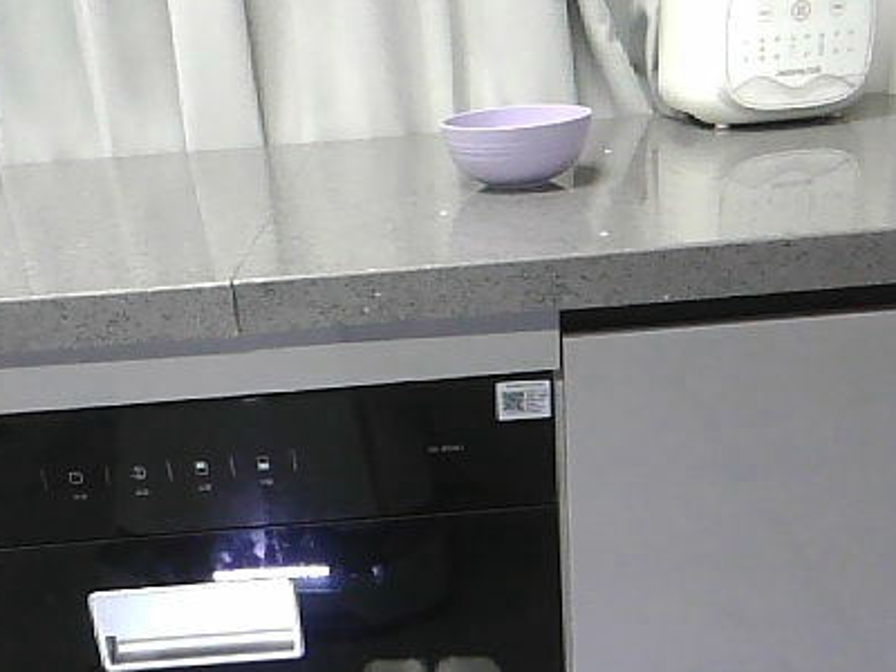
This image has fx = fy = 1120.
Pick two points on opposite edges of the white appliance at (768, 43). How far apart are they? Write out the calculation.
Real span ≈ 24.8 cm
Edge pixels: (650, 43), (872, 43)
Span in the image = 872 - 650 = 222 px
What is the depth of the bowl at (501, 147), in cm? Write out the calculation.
Real span ≈ 11.3 cm
Edge pixels: (452, 150), (584, 143)
Span in the image = √((584 - 452)² + (150 - 143)²) = 132 px
Distance = focal length · real span / span in the image = 1120 · 11.3 / 132 = 95.9 cm
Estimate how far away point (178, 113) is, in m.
1.365
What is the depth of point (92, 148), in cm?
138.5
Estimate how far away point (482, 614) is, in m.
0.914
